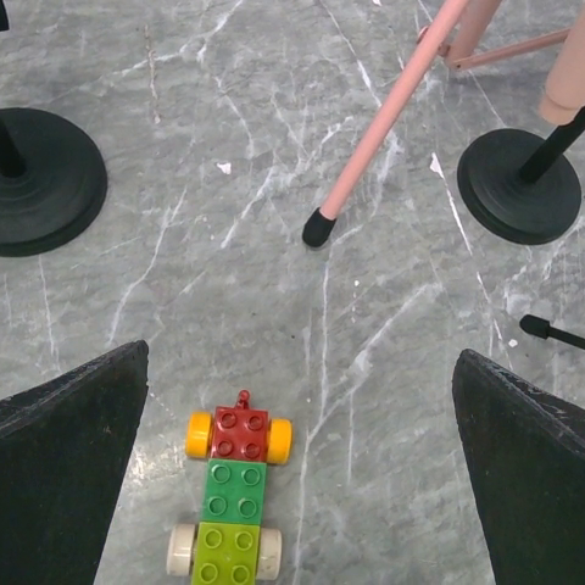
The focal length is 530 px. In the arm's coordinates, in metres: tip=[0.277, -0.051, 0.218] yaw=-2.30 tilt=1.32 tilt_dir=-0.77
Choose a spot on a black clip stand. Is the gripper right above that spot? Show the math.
Black clip stand: at (15, 173)
Going straight down, the gripper lands at: (254, 449)
Error right in the picture ≈ -0.172 m
Error up in the picture ≈ 0.173 m
Picture right, in the arm's axes = (cos(yaw), sin(yaw)) = (cos(-2.30), sin(-2.30)) = (-0.666, -0.746)
Picture up, in the arm's axes = (-sin(yaw), cos(yaw)) = (0.746, -0.666)
Move = error right × picture right + error up × picture up = -0.172 × (-0.666, -0.746) + 0.173 × (0.746, -0.666) = (0.244, 0.013) m
Goal = tip + move = (0.277, -0.051) + (0.244, 0.013) = (0.521, -0.038) m
Distance to move = √(0.244² + 0.013²) = 0.244 m
Lined up (within 0.02 m)? 0.244 ≥ 0.02, so no
